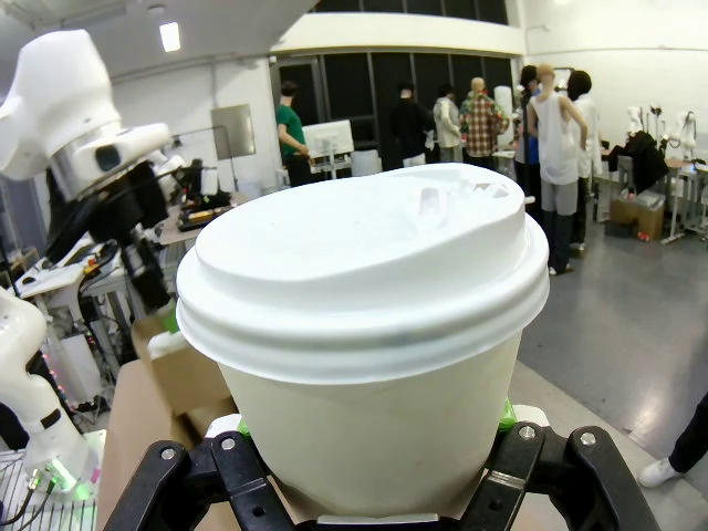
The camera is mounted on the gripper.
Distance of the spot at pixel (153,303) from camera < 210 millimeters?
No

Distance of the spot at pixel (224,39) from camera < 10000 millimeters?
Yes

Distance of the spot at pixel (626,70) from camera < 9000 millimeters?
Yes

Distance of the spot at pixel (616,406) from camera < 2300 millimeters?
Yes

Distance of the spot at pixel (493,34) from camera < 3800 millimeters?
No

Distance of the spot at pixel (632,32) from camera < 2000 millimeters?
No

